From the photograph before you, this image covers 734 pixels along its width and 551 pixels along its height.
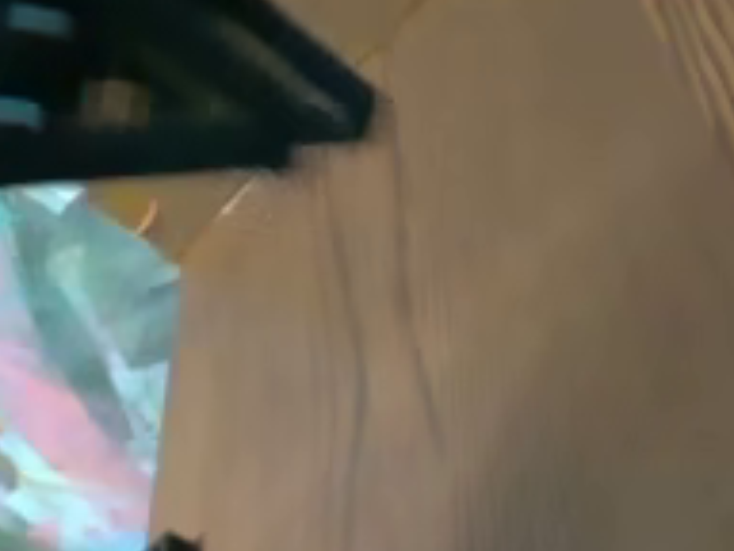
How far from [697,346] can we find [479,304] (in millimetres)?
156

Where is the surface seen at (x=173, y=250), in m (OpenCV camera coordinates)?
(-0.169, -0.022, 1.069)

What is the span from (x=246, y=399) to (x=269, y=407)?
0.037 m

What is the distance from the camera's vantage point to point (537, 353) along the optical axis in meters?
0.580

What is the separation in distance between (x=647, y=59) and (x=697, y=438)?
0.230 metres

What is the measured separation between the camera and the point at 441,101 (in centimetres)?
80.8

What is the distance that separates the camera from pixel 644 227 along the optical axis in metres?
0.565

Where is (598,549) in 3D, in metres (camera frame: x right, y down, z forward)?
(0.083, 0.100, 0.485)

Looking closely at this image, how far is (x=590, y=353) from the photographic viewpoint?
55.0 centimetres

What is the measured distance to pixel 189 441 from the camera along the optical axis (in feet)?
2.775

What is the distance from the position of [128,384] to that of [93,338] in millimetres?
64

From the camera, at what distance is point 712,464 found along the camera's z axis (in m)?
0.462

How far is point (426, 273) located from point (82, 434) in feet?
2.027

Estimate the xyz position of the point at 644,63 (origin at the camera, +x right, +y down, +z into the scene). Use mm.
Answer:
(136, -107, 635)

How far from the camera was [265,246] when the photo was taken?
91.6cm

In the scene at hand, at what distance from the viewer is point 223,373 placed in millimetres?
861

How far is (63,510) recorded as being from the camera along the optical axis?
4.178ft
